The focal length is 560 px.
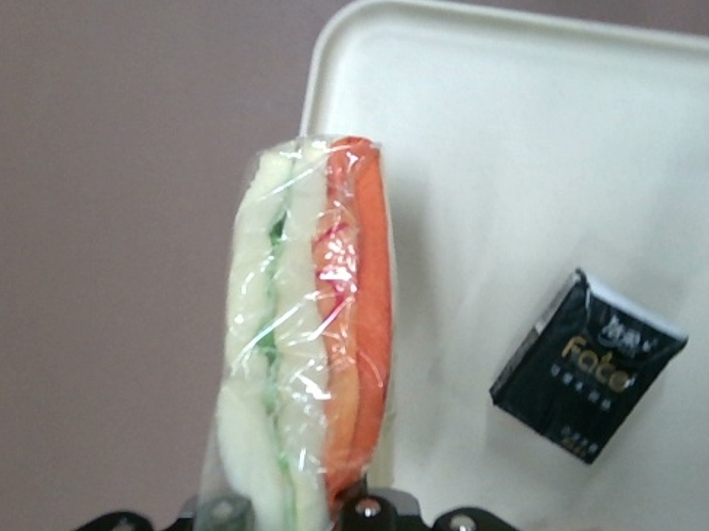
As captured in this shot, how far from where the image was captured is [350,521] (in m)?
0.105

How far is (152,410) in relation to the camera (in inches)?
12.33

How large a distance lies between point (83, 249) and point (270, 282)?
0.217m

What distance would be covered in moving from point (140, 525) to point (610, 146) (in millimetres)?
246

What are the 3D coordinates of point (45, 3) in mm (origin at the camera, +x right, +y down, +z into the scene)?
(-168, -143, 302)

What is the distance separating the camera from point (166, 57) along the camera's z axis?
29.3 centimetres

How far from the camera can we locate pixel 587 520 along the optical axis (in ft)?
0.906

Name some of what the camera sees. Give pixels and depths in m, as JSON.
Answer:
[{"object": "tray", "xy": [459, 208], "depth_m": 0.273}, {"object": "black packet", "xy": [587, 362], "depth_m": 0.240}, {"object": "sandwich", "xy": [305, 368], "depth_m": 0.127}]

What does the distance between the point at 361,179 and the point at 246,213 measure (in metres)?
0.032

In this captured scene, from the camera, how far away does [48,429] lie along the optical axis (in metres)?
0.326

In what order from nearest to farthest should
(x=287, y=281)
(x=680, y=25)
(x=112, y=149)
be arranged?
(x=287, y=281), (x=680, y=25), (x=112, y=149)

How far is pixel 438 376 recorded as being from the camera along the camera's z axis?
282 millimetres

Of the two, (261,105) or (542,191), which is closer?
(542,191)

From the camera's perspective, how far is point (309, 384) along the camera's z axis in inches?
4.92

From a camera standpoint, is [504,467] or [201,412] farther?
[201,412]

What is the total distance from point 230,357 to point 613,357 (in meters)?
0.176

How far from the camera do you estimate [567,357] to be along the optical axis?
9.52 inches

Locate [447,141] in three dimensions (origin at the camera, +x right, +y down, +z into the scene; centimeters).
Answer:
(4.5, -6.0, 27.1)
